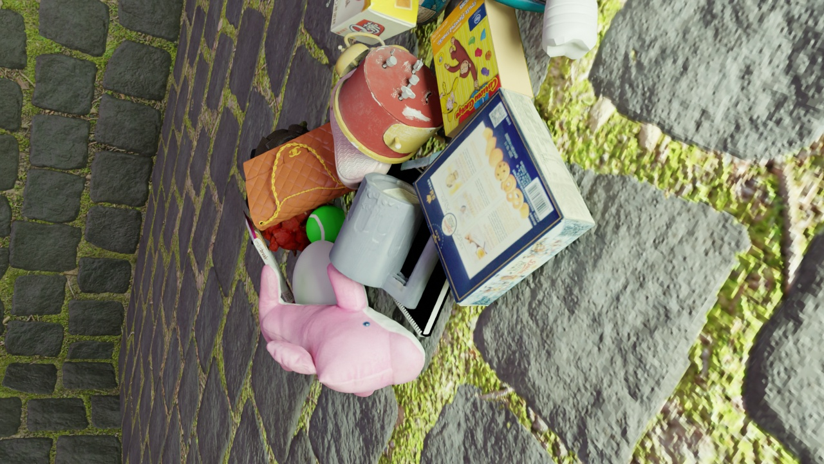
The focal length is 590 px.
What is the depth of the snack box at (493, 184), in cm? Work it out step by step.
Edge pixels: (463, 127), (537, 269)
Actual size ≈ 14.6 cm
Apparent size = sqrt((537 - 463)^2 + (269 - 127)^2) = 160 px
Distance = focal length * actual size / apparent size = 590 * 14.6 / 160 = 53.8 cm
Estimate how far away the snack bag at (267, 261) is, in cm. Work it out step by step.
Edge pixels: (245, 213), (292, 303)
Actual size ≈ 16.2 cm
Apparent size = sqrt((292 - 245)^2 + (303 - 213)^2) = 102 px
Distance = focal length * actual size / apparent size = 590 * 16.2 / 102 = 93.7 cm
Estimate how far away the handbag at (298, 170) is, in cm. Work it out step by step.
Edge pixels: (247, 199), (335, 159)
Actual size ≈ 13.7 cm
Apparent size = sqrt((335 - 247)^2 + (199 - 159)^2) = 97 px
Distance = focal length * actual size / apparent size = 590 * 13.7 / 97 = 83.3 cm
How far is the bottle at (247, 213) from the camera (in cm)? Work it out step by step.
Edge pixels: (254, 148), (265, 244)
Actual size ≈ 18.5 cm
Apparent size = sqrt((265 - 254)^2 + (244 - 148)^2) = 97 px
Distance = focal length * actual size / apparent size = 590 * 18.5 / 97 = 112.5 cm
